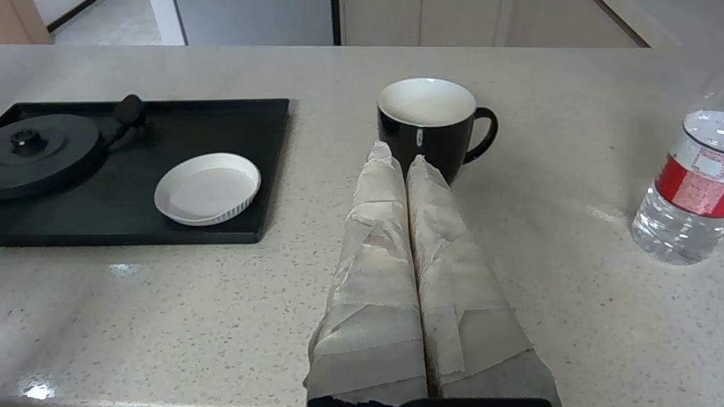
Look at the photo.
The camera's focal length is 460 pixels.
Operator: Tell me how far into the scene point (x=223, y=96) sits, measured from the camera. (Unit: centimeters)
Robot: 61.2 centimeters from the camera.
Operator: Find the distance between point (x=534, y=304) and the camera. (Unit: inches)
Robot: 14.7 inches.
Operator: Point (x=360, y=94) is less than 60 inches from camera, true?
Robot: yes
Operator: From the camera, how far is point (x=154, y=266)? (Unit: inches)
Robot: It's 15.8 inches away.
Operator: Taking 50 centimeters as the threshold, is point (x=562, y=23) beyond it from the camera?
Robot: yes
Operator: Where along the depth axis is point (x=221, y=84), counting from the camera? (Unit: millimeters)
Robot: 636 millimeters from the camera.
